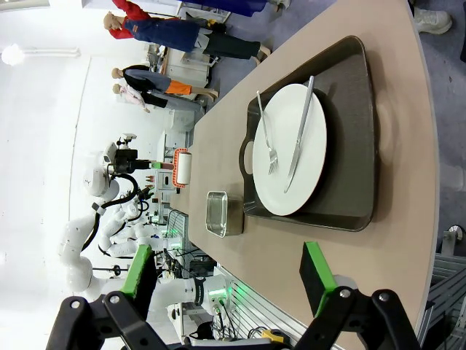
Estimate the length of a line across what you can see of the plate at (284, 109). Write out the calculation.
Real span ≈ 25.4 cm
Edges: (278, 214), (300, 85)
Span in the image = √((300 − 278)² + (214 − 85)²) = 131 px
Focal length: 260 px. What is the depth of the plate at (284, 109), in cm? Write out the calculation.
Distance from the camera = focal length × real span / span in the image = 260 × 25.4 / 131 = 50.4 cm
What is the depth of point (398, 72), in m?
0.287
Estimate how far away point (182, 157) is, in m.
0.871
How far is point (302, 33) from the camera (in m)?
0.505
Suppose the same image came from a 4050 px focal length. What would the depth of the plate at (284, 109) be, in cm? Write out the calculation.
Distance from the camera = focal length × real span / span in the image = 4050 × 25.4 / 131 = 785.3 cm
